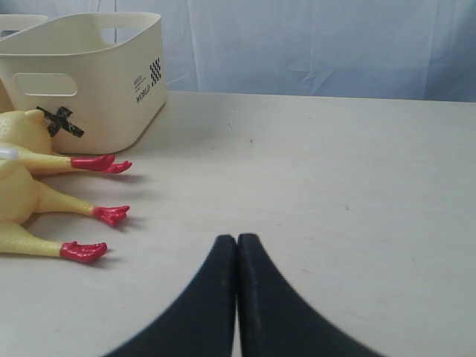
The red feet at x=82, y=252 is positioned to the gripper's left.
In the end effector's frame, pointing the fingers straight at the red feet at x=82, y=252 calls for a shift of 6 in to the left and 5 in down.
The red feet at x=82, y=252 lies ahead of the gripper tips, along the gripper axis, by 8 in.
